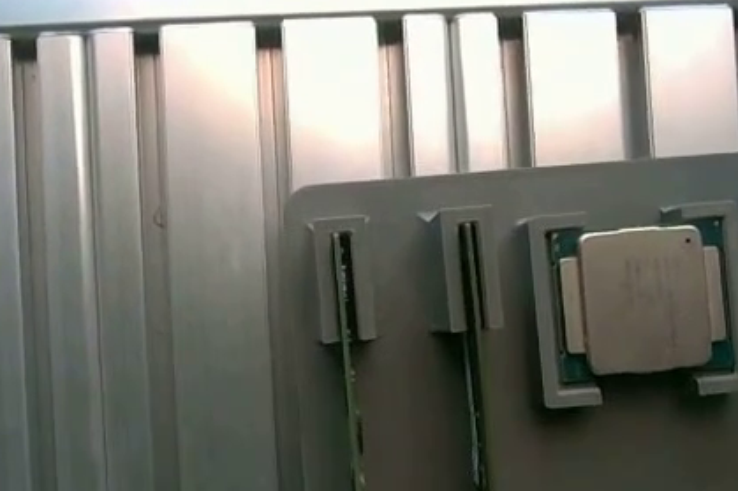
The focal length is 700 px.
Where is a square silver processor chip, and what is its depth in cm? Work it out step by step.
Location: (643, 277)
Edges: (640, 230), (651, 372)
Span in the image = √((651 - 640)² + (372 - 230)²) = 142 px
Actual span ≈ 4.3 cm
Depth = focal length × actual span / span in the image = 700 × 4.3 / 142 = 21.2 cm
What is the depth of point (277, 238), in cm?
22.6
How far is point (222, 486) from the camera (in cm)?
22.3
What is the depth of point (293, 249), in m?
0.222
